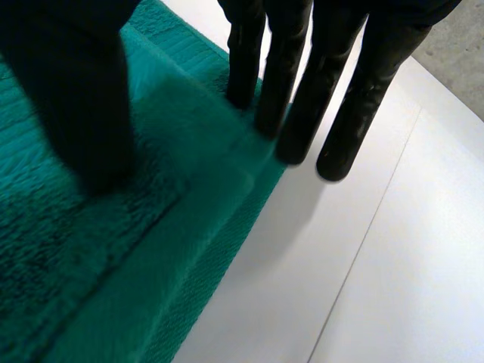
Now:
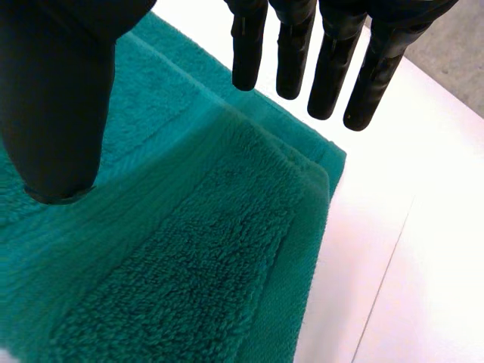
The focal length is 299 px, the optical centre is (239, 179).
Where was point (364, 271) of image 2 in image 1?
[320, 269]
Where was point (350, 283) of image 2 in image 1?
[300, 284]
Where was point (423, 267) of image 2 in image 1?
[398, 264]
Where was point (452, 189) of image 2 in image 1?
[434, 174]
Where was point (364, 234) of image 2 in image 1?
[326, 220]
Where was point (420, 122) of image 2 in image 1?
[402, 100]
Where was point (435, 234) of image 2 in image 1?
[413, 224]
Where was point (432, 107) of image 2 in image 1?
[415, 87]
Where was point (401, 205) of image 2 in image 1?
[374, 188]
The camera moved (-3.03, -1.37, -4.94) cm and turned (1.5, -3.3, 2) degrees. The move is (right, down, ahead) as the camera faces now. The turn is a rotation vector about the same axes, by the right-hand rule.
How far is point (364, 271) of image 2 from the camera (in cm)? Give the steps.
Match in image 1: (320, 269)
Lens distortion: small
Corrected for the turn = (320, 269) rotated by (-1.5, 3.3, -2) degrees = (343, 276)
Shift in x = 343 - 364 = -21 px
Pixels from centre = 343 - 239 = 104 px
Depth = (focal length · move right - pixels from centre · move ahead) / shift = (299 · (-3.03) - 104 · (-4.94)) / (-21) = (-905.97 - (-513.76)) / (-21) = -392.21 / (-21) = 18.7 cm
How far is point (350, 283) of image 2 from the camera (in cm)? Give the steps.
Match in image 1: (300, 284)
Lens distortion: small
Corrected for the turn = (300, 284) rotated by (-1.5, 3.3, -2) degrees = (323, 292)
Shift in x = 323 - 350 = -27 px
Pixels from centre = 323 - 239 = 84 px
Depth = (focal length · move right - pixels from centre · move ahead) / shift = (299 · (-3.03) - 84 · (-4.94)) / (-27) = (-905.97 - (-414.96)) / (-27) = -491.01 / (-27) = 18.2 cm
